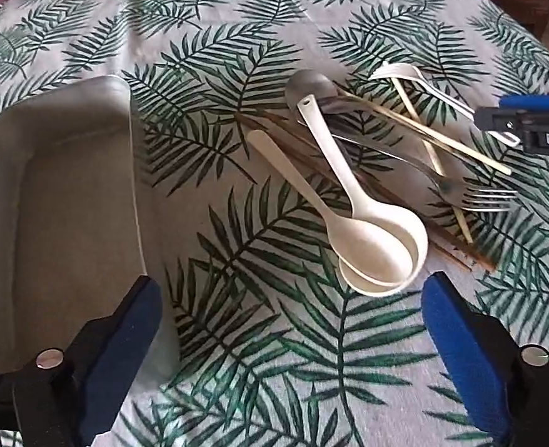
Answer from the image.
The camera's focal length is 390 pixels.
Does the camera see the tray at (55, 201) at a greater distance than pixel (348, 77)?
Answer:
No.
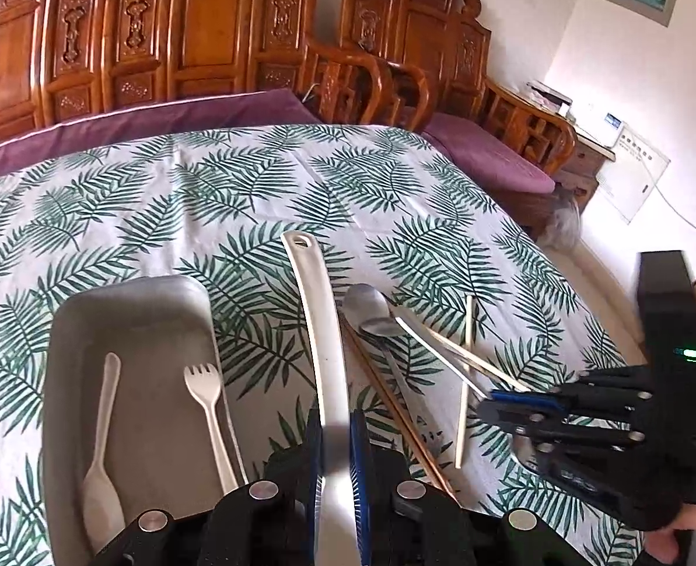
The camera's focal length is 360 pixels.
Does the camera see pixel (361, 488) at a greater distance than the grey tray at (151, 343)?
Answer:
No.
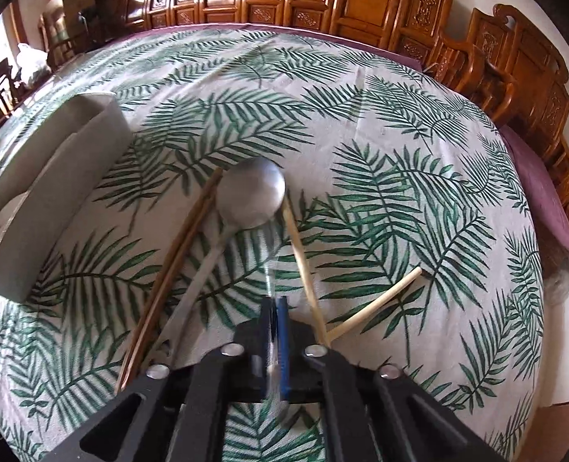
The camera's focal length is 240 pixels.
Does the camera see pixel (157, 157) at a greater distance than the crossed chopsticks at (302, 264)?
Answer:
Yes.
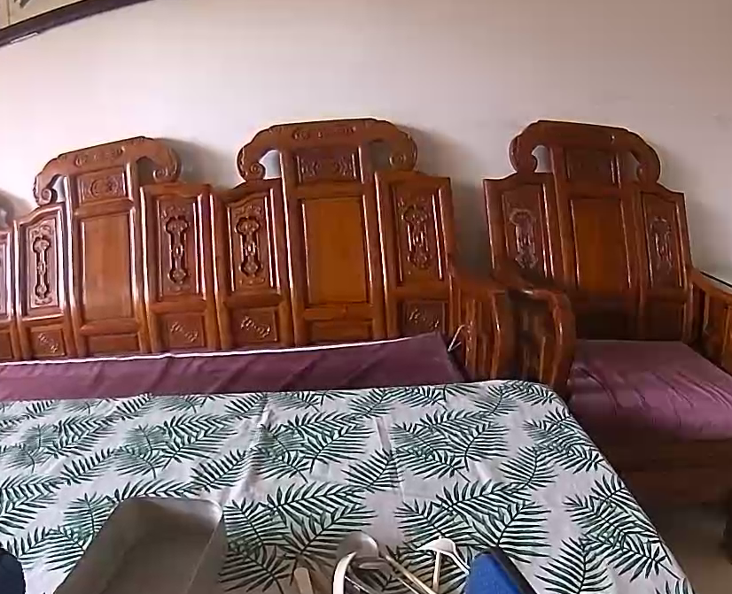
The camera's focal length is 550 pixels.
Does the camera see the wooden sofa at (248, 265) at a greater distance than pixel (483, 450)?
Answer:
Yes.
